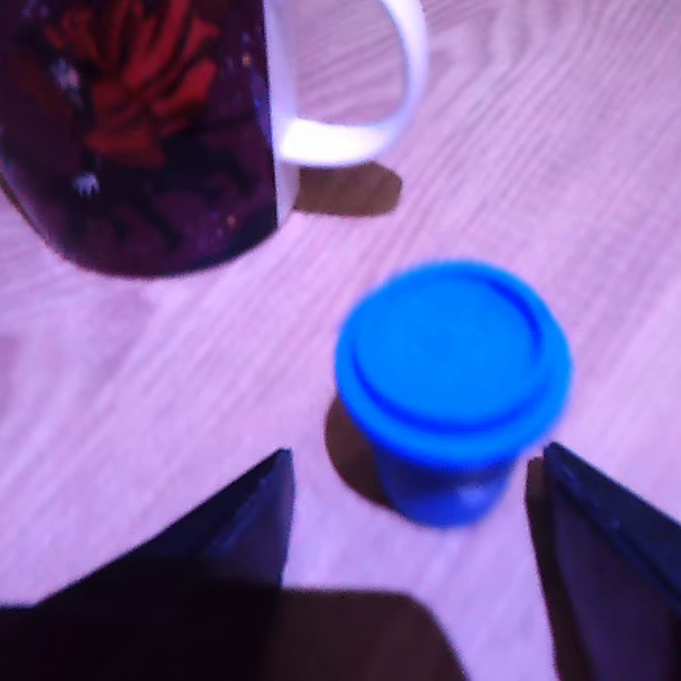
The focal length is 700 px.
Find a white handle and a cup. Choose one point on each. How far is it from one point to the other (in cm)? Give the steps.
White handle: at (311, 142), depth ~ 16.9 cm
Cup: at (453, 353), depth ~ 10.6 cm
Difference in the image plane ~ 5.5 cm
Depth difference = 16.9 - 10.6 = 6.3 cm
Straight-line distance = sqrt(difference in the image plane**2 + depth difference**2) = sqrt(5.5**2 + 6.3**2) = 8.4 cm
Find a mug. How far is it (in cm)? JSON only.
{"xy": [117, 63], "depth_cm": 12.7}
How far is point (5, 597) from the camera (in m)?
0.123
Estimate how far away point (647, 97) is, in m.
0.223
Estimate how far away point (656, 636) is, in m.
0.082
